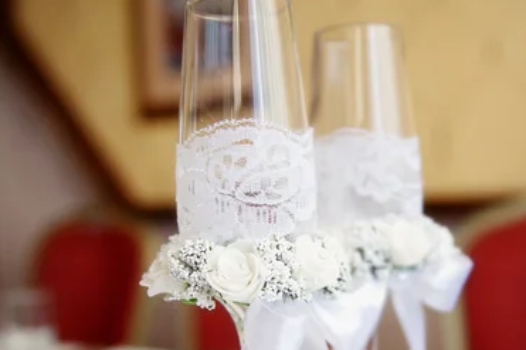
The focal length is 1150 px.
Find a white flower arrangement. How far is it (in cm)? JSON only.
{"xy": [248, 269], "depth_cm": 47.1}
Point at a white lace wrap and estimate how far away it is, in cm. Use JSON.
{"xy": [245, 182], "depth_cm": 48.5}
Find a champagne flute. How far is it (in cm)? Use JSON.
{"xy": [366, 190], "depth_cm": 56.9}
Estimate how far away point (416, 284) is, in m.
0.58
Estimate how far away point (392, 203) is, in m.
0.57
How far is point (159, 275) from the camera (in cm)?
48.8
